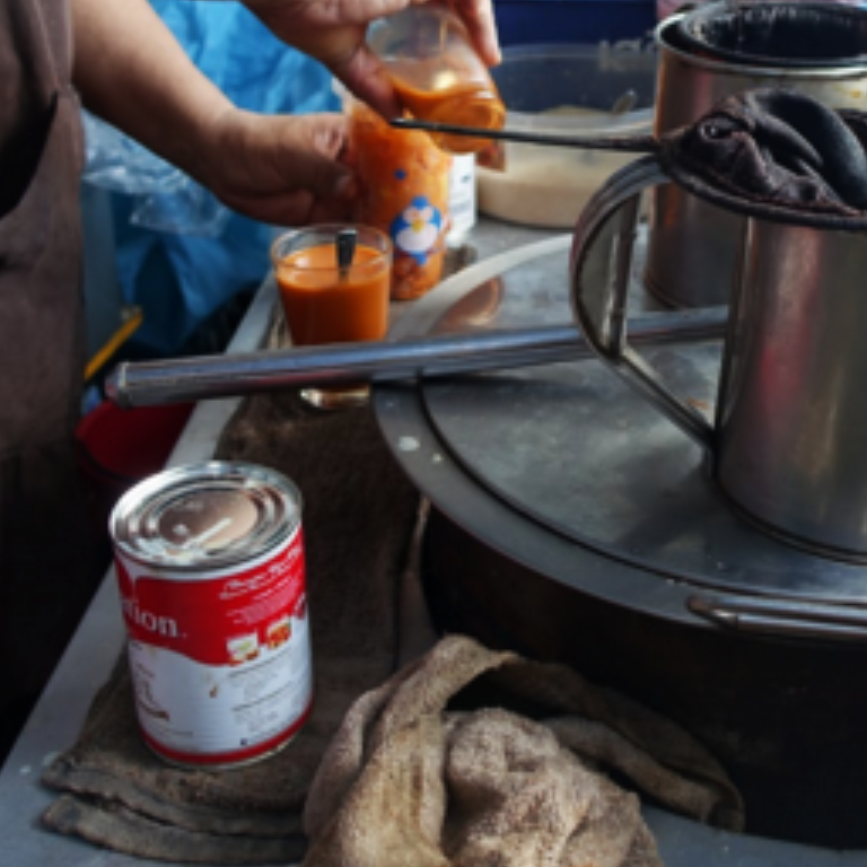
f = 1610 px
Query: Find the depth of the red tin can at x=215, y=611. Roughly is fine. Answer in a sentence.
Result: In this image, the depth of the red tin can at x=215, y=611 is roughly 57 cm.
Query: Given 91 cm, is the stainless steel pot at x=851, y=367 nearer the camera than that? Answer yes or no.
Result: Yes
Query: In this photo, does the round metal lid at x=689, y=526 lie less than 100 cm from the point the shot was taken from? Answer yes or no.
Result: Yes
Query: Please tell me the depth of the black fabric strainer at x=841, y=167 as seen from the camera. Roughly is fine. Answer in a sentence.
Result: Along the camera's viewing axis, the black fabric strainer at x=841, y=167 is 58 cm out.
Query: Depth to the point at x=482, y=228, please. Roughly is fine. Answer in a sentence.
Result: The distance between the camera and the point at x=482, y=228 comes out to 110 cm.
Query: distance camera the point at x=411, y=259
Roughly is fine. Answer in a sentence.
Result: The estimated depth of the point at x=411, y=259 from the camera is 98 cm.
Query: Camera-to-point at x=164, y=675 range? Roughly is fine. Answer in a sentence.
Result: Relative to the camera, the point at x=164, y=675 sits at a depth of 59 cm.
